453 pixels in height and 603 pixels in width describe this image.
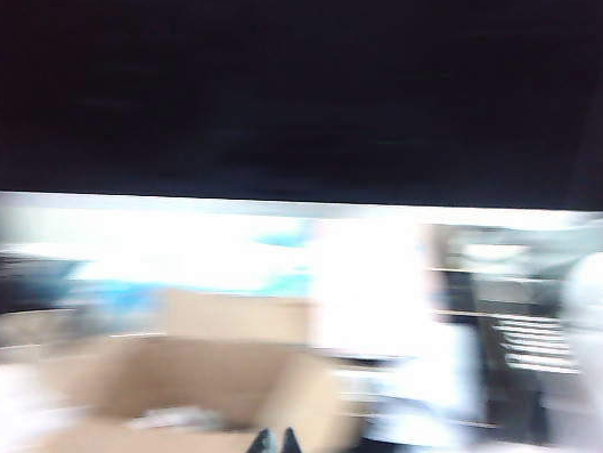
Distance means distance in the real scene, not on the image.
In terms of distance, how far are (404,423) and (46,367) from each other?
43.7cm

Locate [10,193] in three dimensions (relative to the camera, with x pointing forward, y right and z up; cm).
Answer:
(60.9, -32.8, 3.7)

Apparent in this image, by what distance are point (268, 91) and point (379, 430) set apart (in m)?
0.371

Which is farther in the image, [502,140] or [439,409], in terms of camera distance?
[439,409]

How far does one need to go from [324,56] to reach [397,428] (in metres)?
0.375

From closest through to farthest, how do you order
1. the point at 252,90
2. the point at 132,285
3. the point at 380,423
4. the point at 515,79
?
the point at 515,79, the point at 252,90, the point at 380,423, the point at 132,285

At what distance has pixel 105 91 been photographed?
20.90 inches

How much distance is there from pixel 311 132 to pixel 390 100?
81 millimetres

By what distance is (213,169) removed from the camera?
54.6cm

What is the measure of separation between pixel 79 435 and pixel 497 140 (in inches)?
17.73

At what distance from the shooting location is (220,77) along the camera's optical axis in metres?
0.500

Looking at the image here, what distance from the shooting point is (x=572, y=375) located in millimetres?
566

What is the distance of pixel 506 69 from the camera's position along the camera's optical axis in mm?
456

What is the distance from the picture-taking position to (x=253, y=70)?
492mm

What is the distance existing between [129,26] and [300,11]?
16.3cm

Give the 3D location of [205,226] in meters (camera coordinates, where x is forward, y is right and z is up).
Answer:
(0.731, -0.133, 0.000)

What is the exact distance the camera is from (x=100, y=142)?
559 mm

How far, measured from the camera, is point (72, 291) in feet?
2.454

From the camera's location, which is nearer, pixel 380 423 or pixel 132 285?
pixel 380 423

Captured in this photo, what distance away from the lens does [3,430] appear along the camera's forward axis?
24.71 inches

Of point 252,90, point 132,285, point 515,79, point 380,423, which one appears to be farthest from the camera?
point 132,285

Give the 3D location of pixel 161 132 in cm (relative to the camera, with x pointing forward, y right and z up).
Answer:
(53.9, -14.2, 9.5)

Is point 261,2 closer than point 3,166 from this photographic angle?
Yes
